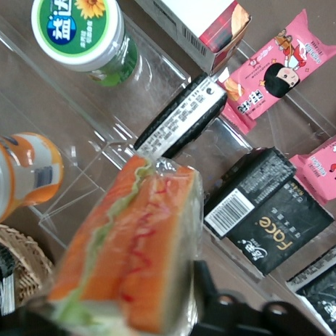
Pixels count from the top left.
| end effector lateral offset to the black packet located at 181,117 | right 2.5 cm |
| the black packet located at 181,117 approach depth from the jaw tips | 5.3 cm |
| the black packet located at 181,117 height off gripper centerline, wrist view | up 8.8 cm |
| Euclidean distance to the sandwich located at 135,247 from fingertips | 5.1 cm |
